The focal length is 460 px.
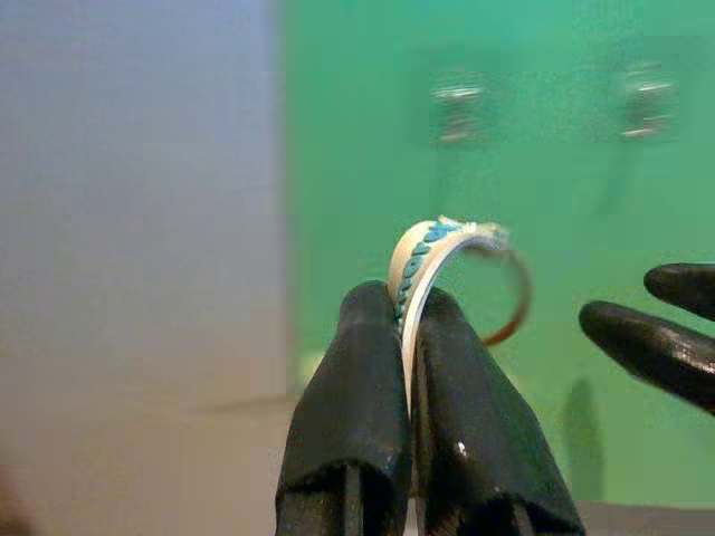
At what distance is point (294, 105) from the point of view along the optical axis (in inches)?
10.53

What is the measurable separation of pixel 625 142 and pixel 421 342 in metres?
0.227

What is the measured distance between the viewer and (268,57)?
0.273 meters

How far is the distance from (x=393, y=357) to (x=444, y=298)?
1.9 centimetres

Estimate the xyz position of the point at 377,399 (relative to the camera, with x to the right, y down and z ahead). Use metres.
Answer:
(0.002, 0.018, 0.061)

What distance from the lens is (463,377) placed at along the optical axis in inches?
2.52

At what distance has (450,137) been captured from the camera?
250mm

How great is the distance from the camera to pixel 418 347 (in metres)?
0.074

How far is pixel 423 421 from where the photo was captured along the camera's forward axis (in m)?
0.064

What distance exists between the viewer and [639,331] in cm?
15.3

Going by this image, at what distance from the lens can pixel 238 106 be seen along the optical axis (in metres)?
0.292

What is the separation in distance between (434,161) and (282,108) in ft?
0.340

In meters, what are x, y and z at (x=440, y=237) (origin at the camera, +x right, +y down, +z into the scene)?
(0.015, -0.006, 0.085)

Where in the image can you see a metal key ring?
(508,293)

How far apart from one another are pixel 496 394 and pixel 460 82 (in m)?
0.214
